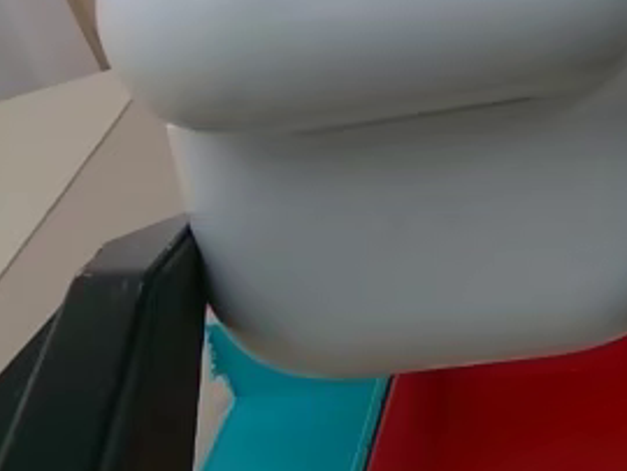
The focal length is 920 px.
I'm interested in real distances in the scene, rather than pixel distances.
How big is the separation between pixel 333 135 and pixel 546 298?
2.6cm

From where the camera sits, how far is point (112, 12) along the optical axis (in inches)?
3.09

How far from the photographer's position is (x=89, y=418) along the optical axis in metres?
0.066

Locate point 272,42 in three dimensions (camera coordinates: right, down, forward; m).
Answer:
(-0.003, -0.016, 0.074)

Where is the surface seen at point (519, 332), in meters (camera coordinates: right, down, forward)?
(0.020, 0.010, 0.091)

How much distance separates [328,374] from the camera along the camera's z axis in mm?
97

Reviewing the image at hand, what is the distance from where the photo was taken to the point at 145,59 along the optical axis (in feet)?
0.253

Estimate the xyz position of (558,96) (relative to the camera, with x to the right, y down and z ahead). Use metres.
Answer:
(0.022, -0.013, 0.082)

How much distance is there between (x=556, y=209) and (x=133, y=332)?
0.132 feet

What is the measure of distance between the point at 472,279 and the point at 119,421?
0.038m

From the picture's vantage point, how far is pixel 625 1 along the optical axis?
0.071 m

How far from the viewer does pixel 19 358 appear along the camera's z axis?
0.237ft

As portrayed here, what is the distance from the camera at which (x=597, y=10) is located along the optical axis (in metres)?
0.071

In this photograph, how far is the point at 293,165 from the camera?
0.087 m

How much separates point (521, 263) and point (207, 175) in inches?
1.24

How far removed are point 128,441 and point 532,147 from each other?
1.73 inches

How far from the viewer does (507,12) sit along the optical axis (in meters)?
0.071
